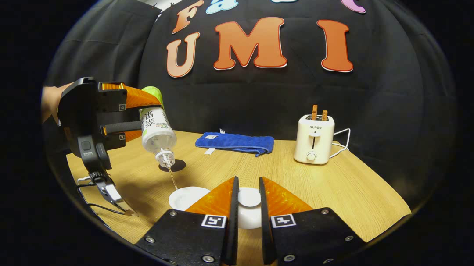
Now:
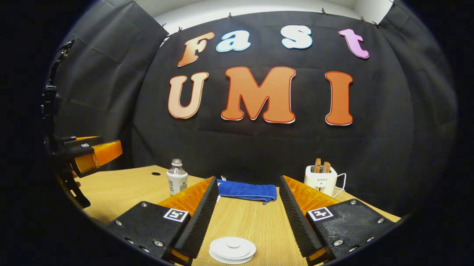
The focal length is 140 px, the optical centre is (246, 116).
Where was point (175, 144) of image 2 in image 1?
[176, 101]
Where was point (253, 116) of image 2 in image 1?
[244, 63]
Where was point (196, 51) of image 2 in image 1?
[188, 17]
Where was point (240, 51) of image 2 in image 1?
[228, 10]
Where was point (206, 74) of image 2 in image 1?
[197, 34]
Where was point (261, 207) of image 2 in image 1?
[253, 159]
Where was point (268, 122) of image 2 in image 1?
[260, 67]
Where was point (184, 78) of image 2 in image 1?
[179, 41]
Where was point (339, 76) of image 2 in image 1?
[333, 24]
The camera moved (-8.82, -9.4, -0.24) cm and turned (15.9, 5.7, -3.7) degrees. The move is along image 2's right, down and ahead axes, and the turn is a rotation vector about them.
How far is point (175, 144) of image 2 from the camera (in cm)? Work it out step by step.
Same point in image 1: (176, 101)
Lens distortion: too large to triangulate
Depth by eye ≈ 72.0 cm
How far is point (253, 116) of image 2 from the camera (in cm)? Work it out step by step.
Same point in image 1: (244, 63)
Lens distortion: too large to triangulate
Depth by eye ≈ 63.4 cm
